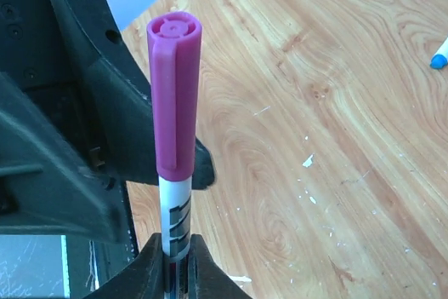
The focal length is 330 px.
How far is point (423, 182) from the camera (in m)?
0.271
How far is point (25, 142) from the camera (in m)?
0.101
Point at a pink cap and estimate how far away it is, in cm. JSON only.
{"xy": [173, 32], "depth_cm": 7.1}
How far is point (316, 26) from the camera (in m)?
0.392
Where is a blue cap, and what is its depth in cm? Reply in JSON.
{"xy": [438, 62], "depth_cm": 29.3}
